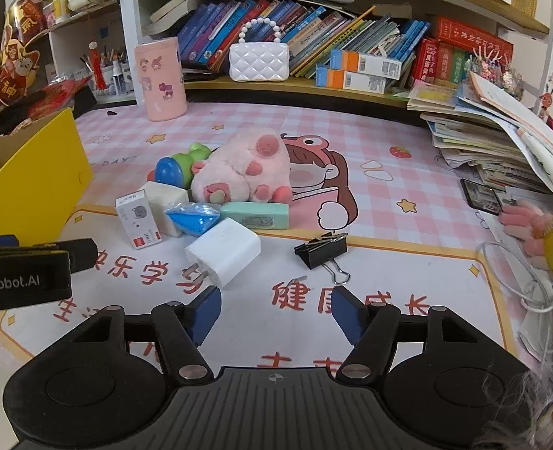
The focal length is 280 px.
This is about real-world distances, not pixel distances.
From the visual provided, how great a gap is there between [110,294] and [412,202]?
344 millimetres

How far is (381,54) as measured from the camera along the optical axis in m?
0.49

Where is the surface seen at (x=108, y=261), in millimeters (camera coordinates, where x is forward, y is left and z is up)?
(241, 169, -36)

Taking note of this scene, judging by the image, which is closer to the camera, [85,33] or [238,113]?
[238,113]

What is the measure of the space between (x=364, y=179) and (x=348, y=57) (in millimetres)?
299

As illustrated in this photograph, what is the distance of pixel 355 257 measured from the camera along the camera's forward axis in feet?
0.82

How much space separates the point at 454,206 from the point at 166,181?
348 mm

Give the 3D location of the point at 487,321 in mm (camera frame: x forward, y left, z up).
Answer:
(191, -195, -89)

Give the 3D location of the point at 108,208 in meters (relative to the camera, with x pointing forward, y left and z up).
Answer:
(0.300, 0.209, 0.021)

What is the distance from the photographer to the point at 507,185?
1.077ft

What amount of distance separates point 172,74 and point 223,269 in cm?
42.0

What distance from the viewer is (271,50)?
48.7 cm

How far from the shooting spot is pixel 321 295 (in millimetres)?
221

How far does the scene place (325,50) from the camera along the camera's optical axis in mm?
507

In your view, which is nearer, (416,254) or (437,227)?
(416,254)

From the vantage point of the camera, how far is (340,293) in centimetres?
12.5

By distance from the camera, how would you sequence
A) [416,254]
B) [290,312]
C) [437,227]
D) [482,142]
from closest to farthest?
[290,312]
[416,254]
[437,227]
[482,142]

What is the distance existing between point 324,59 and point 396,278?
0.50m

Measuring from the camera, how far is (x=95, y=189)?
1.081ft

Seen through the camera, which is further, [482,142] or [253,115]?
[253,115]

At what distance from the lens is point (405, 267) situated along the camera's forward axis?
0.24 meters

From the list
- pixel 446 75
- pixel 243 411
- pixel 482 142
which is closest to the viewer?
pixel 243 411

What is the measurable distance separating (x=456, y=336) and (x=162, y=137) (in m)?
0.48
